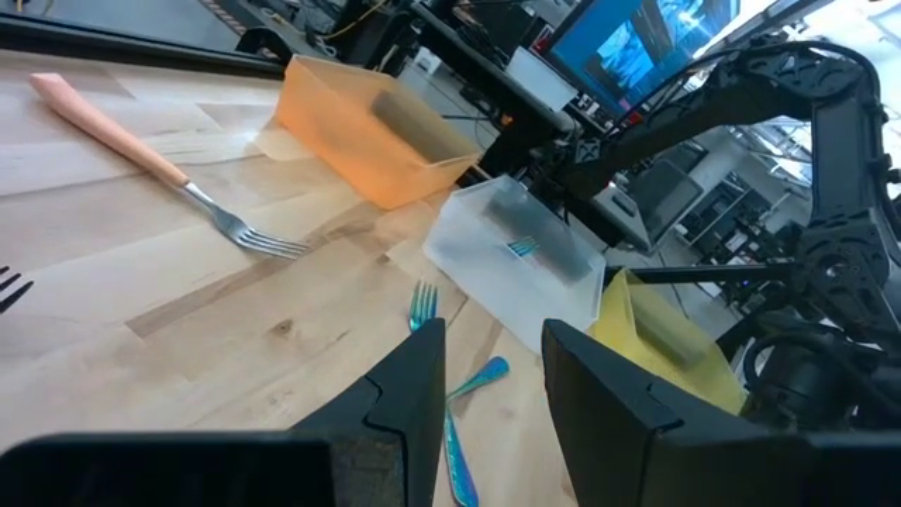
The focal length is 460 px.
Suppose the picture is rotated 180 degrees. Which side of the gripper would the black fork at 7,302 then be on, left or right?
right
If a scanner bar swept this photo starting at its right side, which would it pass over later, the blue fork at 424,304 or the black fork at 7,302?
the black fork
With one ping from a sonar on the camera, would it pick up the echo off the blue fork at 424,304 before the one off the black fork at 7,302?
no
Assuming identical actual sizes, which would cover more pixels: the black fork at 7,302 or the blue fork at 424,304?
the black fork
